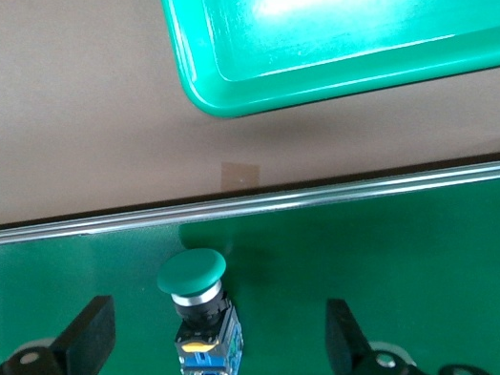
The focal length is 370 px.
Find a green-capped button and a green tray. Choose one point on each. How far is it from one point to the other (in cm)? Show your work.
Green-capped button: at (191, 272), depth ≈ 20.5 cm
Green tray: at (278, 27), depth ≈ 24.4 cm
Difference in the image plane ≈ 16.1 cm
Depth difference = 24.4 - 20.5 = 3.9 cm
Straight-line distance = √(difference in the image plane² + depth difference²) = √(16.1² + 3.9²) = 16.6 cm
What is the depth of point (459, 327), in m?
0.209
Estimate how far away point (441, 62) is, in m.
0.214
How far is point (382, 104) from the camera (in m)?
0.247
